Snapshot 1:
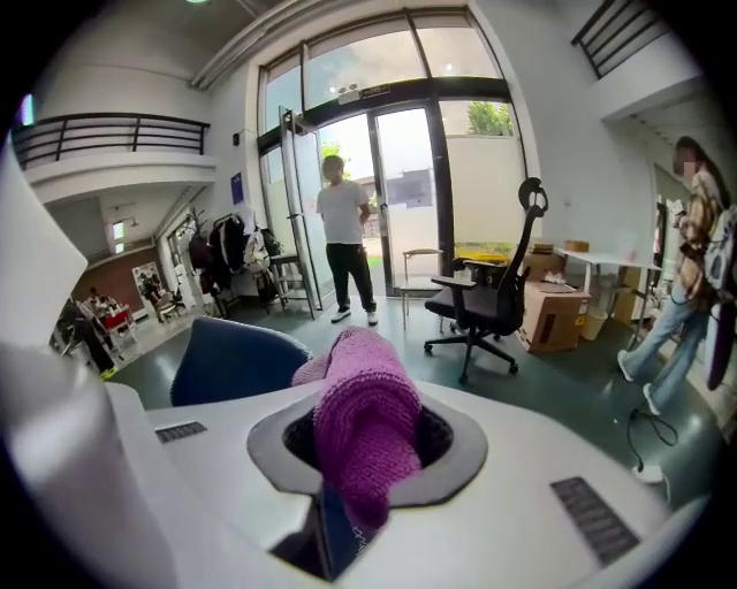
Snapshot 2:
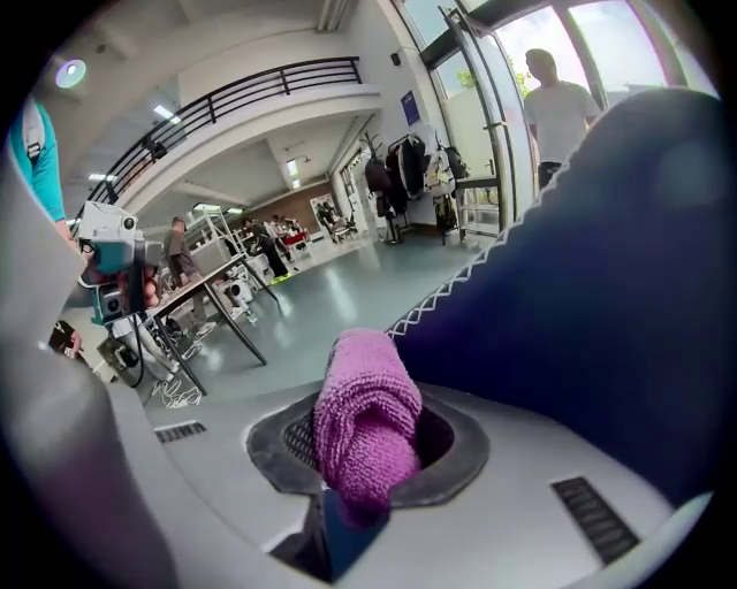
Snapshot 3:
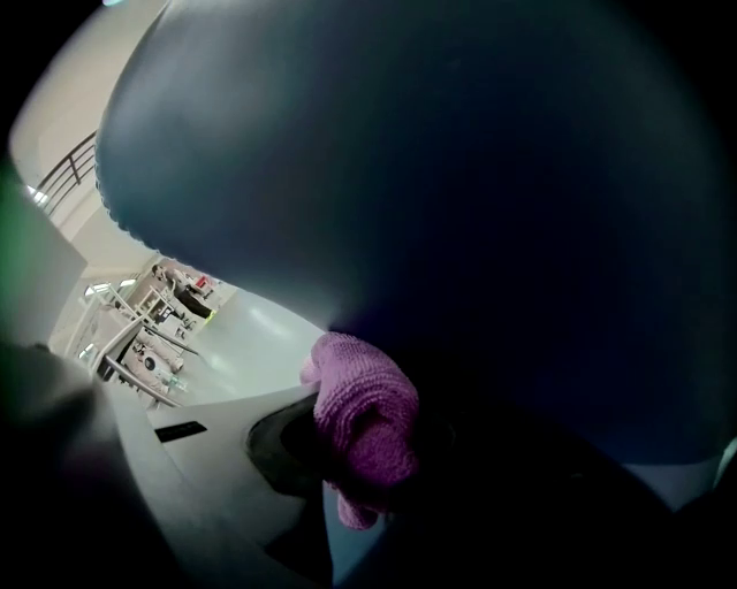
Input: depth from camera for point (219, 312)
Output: 2.17 metres
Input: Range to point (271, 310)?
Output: 1.42 metres
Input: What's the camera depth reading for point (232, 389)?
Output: 0.88 metres
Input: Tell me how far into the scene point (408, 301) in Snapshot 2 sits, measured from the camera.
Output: 1.37 metres
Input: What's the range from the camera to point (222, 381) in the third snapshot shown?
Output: 0.97 metres
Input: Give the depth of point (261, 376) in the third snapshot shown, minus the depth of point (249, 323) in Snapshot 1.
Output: -1.13 metres
